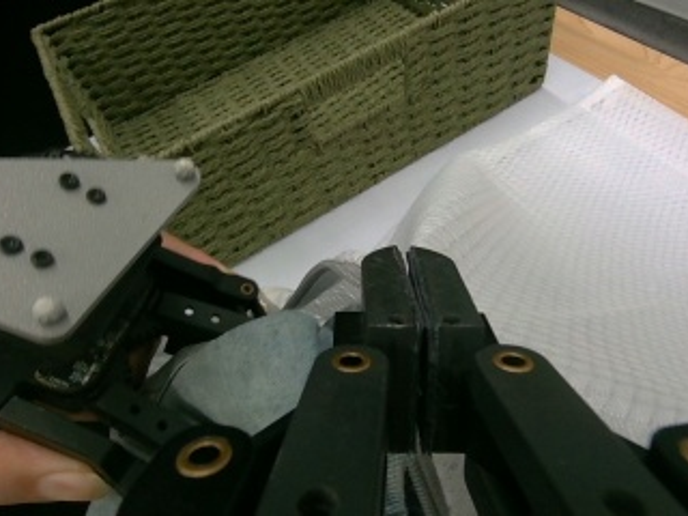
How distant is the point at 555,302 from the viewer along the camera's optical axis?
308 millimetres

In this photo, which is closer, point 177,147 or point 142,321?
point 142,321

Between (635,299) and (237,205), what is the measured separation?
0.920 feet

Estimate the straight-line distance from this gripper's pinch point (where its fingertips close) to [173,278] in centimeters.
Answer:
9.8

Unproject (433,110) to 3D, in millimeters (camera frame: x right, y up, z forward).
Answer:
(73, 120, 379)

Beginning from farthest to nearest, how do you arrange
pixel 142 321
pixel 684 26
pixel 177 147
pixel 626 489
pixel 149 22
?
pixel 684 26
pixel 149 22
pixel 177 147
pixel 142 321
pixel 626 489

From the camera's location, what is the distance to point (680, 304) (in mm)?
290

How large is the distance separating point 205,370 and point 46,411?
0.047m

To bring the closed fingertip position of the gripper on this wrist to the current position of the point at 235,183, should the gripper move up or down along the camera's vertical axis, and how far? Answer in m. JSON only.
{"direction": "up", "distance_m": 0.058}

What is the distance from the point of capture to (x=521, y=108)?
421mm

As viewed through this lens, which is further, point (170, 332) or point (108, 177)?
point (170, 332)

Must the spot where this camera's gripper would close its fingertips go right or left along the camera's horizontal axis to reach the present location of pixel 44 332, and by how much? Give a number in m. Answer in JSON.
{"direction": "left", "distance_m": 0.076}

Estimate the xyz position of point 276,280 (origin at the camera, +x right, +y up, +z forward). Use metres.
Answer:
(-0.052, -0.018, 0.366)

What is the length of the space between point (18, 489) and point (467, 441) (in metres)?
0.146

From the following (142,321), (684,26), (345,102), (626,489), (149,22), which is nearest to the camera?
(626,489)

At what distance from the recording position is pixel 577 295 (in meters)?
0.308

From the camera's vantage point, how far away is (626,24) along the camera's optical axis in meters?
1.353

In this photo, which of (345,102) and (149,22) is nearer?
(345,102)

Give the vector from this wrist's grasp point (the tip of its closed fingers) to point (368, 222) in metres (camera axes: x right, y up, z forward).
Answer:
(0.007, 0.035, 0.269)

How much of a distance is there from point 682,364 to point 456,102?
250 millimetres

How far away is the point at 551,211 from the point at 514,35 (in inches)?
5.78

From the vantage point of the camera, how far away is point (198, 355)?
16.7cm

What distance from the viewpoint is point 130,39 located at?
467 millimetres

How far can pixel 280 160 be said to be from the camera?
0.336 m

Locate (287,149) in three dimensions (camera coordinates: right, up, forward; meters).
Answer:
(-0.040, 0.077, 0.332)

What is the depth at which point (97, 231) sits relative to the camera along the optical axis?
11.4cm
